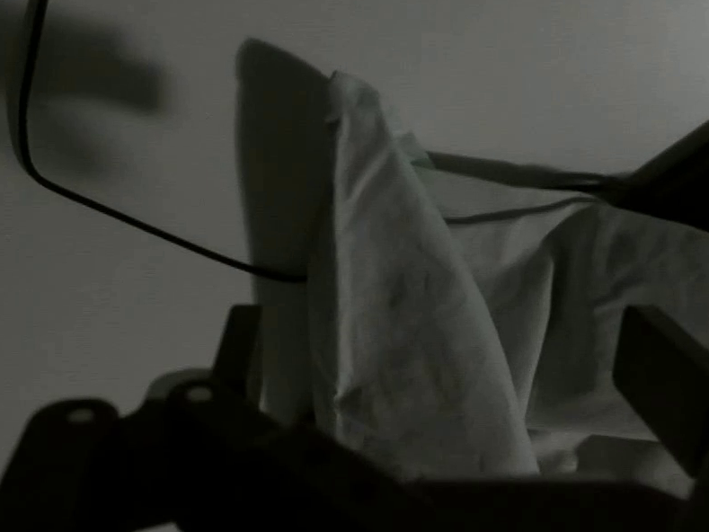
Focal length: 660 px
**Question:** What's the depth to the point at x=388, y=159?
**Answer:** approximately 26.1 centimetres

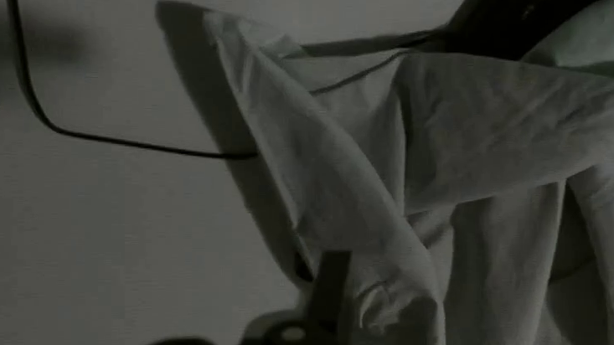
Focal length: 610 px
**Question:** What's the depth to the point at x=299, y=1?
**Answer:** approximately 41.3 centimetres

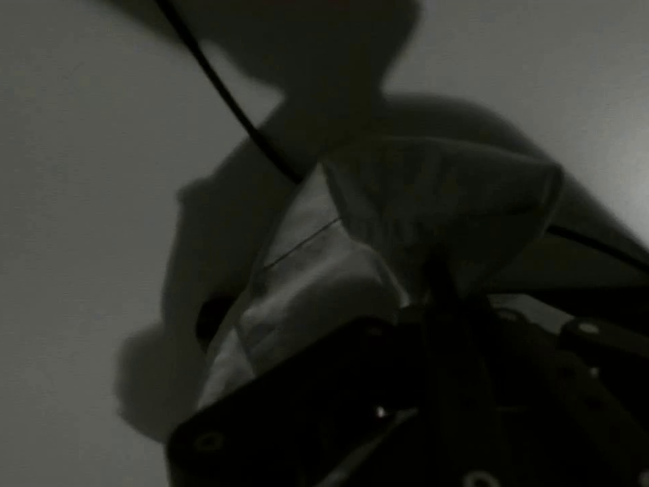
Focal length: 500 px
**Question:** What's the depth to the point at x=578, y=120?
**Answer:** approximately 18.6 centimetres

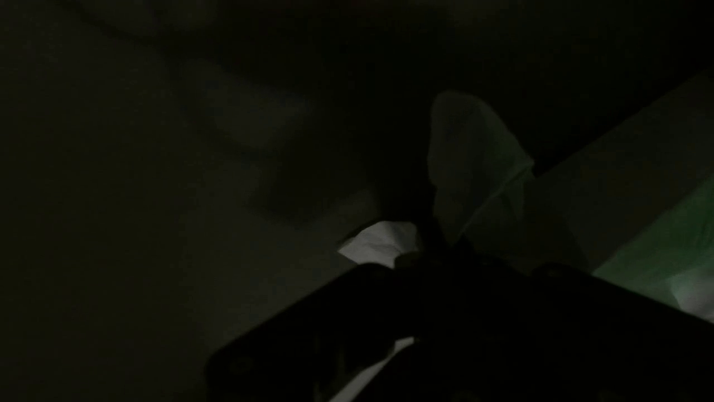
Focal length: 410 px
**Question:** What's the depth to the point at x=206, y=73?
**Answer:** approximately 15.5 centimetres

